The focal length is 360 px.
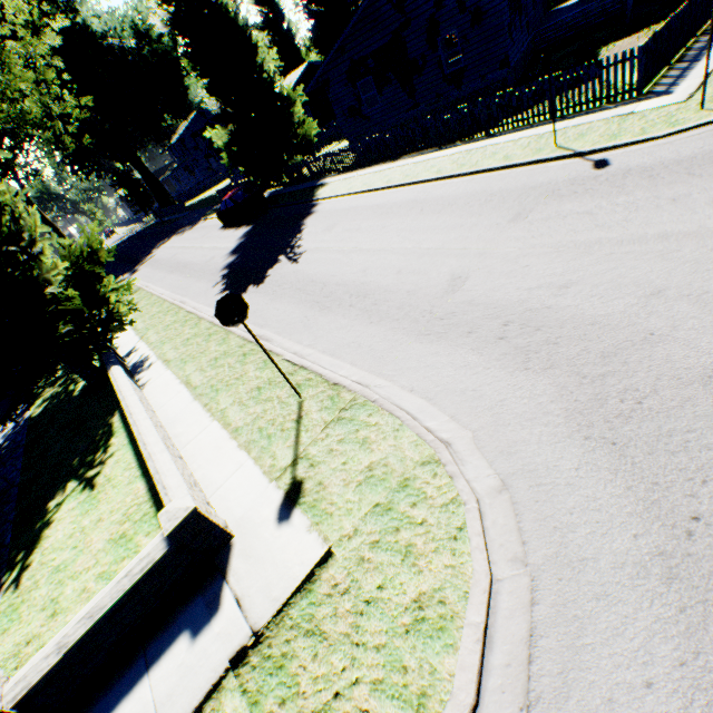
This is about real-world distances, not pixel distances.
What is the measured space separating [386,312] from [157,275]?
20.1m

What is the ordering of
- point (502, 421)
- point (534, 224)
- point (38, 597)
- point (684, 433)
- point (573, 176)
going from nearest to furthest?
point (684, 433) < point (502, 421) < point (38, 597) < point (534, 224) < point (573, 176)

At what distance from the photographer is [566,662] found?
2.81 metres

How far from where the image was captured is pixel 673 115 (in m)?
8.59

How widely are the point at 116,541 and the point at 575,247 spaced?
965cm

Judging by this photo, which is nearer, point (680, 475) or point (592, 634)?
point (592, 634)

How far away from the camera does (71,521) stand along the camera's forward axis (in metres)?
7.03

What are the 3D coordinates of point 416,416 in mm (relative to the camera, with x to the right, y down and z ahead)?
(881, 881, 5270)

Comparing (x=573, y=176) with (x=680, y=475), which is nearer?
(x=680, y=475)

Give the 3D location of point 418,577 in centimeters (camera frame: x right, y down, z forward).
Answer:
(63, 224, 361)

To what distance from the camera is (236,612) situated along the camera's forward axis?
416 centimetres

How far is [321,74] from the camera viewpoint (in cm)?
2144

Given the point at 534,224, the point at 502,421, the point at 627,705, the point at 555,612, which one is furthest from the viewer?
the point at 534,224

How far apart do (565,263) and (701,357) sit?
2833 mm

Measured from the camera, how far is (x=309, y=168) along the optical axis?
23219 mm

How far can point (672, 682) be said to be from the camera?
252 cm

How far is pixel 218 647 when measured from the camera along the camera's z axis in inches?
155

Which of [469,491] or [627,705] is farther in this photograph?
[469,491]

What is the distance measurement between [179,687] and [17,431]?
42.3 feet

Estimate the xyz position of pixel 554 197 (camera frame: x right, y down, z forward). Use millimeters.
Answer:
(4624, -3712, 8336)

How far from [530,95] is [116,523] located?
16.9 metres

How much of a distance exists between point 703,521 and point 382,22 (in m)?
24.4

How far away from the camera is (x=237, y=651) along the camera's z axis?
12.6 ft
